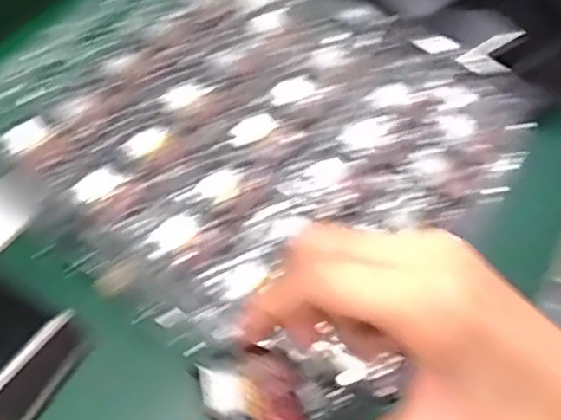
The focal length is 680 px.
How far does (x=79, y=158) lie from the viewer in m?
0.397

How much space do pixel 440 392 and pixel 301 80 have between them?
0.291 meters

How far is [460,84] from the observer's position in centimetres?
50.5

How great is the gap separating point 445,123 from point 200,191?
6.86 inches

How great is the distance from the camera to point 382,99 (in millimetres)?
506

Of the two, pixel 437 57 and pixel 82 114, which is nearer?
pixel 82 114

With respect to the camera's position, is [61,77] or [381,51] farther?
[381,51]

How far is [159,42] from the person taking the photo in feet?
1.597

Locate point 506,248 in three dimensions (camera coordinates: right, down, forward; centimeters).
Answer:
(21.1, 3.9, 69.9)

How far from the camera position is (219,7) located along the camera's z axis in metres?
0.522

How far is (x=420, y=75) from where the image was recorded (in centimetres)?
50.7

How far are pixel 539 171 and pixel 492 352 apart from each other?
0.413 metres

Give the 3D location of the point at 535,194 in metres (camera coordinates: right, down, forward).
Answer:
(0.217, -0.012, 0.647)

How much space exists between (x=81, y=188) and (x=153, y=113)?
76 mm

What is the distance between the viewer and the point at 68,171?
0.392 metres

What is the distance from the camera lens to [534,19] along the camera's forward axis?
0.551 metres

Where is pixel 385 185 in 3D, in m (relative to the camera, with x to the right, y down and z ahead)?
(0.064, -0.014, 0.452)

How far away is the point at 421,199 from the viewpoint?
438 mm

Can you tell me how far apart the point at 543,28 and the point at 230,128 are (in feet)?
0.839

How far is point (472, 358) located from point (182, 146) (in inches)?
9.68
